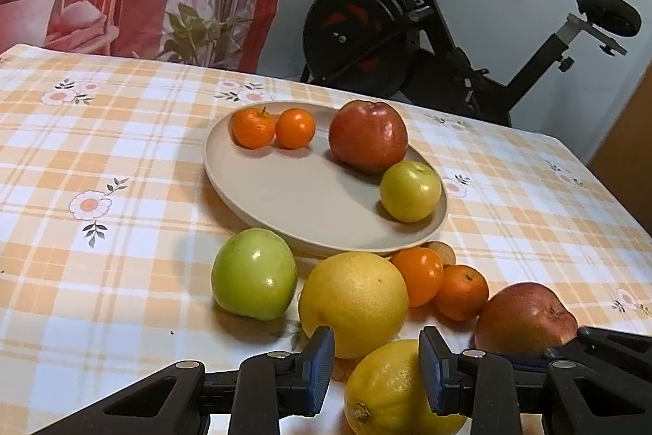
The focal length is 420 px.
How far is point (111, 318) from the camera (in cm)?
18.7
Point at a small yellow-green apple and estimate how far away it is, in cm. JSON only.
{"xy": [411, 190], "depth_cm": 30.3}
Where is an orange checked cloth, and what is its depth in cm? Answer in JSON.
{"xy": [50, 196], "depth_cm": 22.2}
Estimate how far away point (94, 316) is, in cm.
18.3
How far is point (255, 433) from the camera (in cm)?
6.6
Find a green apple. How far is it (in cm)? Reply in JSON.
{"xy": [254, 274], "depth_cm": 19.4}
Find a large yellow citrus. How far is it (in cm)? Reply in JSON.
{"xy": [354, 304], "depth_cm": 19.5}
